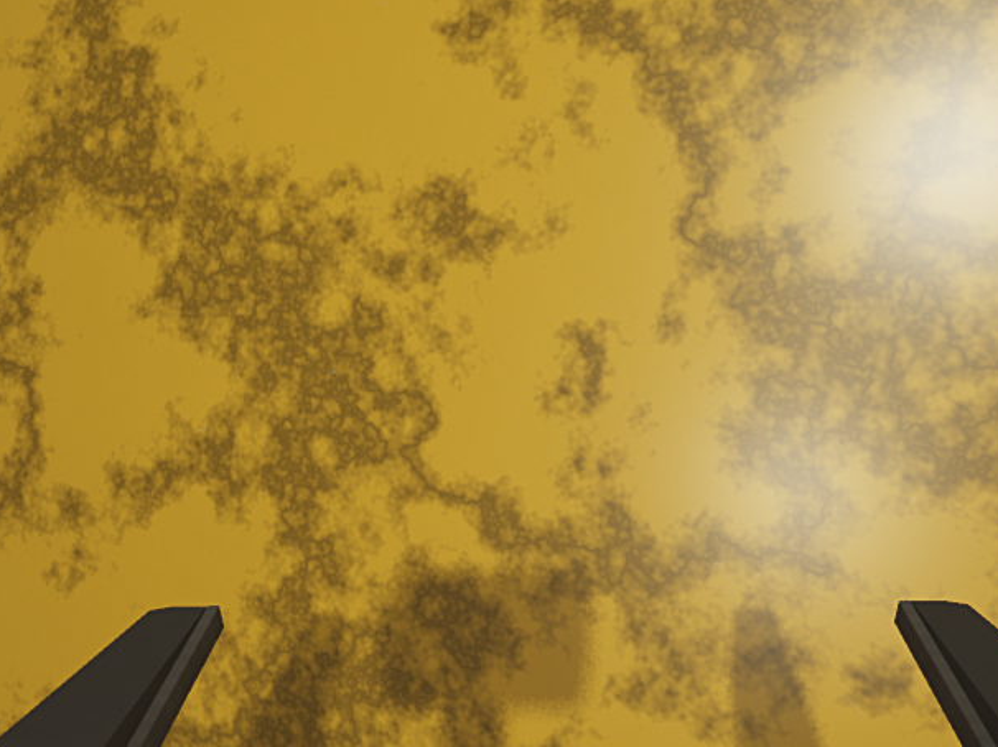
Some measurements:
distance gripper fingertips→point (911, 691)?
Answer: 142 mm
What left-right shift would put the TCP in line with point (18, 321)?
Answer: left: 202 mm
how far do I still have to push forward to be even with point (18, 321)
Answer: 177 mm
